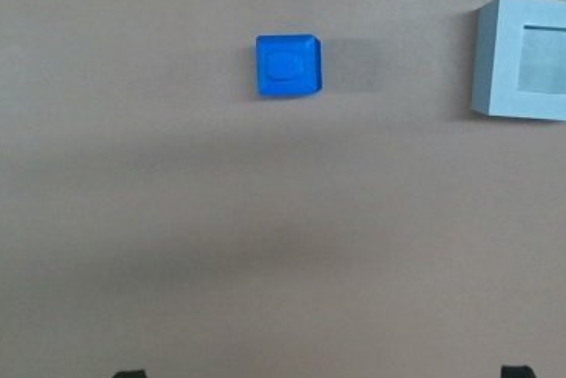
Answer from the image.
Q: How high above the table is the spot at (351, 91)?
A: Around 0.000 metres
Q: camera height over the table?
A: Around 0.538 metres
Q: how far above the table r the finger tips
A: Around 0.392 metres
